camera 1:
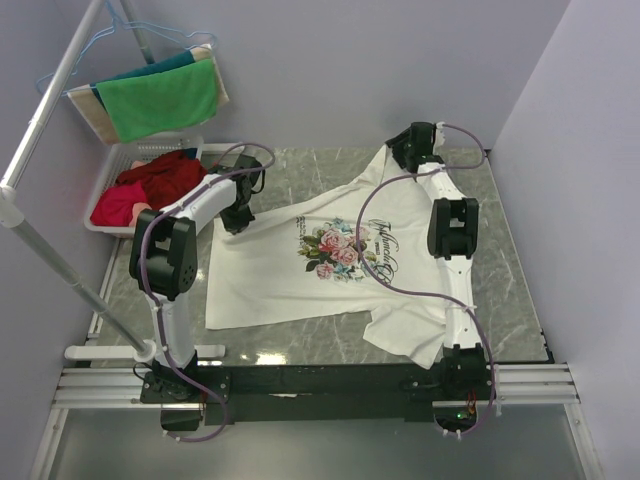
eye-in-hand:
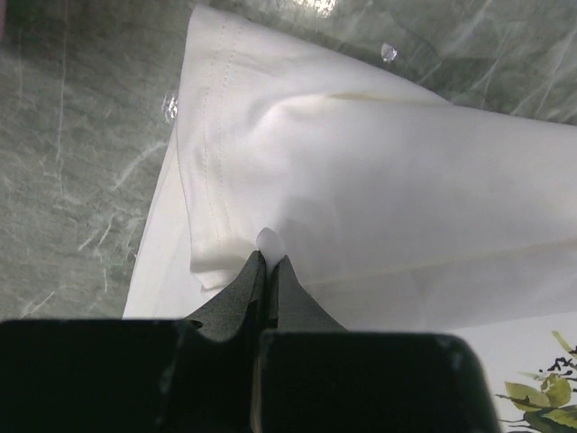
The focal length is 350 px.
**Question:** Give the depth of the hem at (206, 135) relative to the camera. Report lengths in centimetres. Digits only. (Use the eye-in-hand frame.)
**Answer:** 17.4

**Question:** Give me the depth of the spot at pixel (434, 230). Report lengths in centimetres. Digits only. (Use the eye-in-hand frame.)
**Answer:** 17.8

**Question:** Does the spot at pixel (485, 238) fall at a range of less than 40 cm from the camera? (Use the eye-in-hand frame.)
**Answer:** Yes.

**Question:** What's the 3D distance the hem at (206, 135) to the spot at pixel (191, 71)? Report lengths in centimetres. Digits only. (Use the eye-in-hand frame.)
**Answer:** 3.0

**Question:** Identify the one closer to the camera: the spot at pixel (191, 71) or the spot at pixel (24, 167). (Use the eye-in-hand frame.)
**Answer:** spot at pixel (191, 71)

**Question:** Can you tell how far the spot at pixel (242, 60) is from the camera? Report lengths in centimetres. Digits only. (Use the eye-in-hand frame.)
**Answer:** 15.6

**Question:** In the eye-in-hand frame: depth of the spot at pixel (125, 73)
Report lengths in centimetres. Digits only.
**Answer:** 16.8

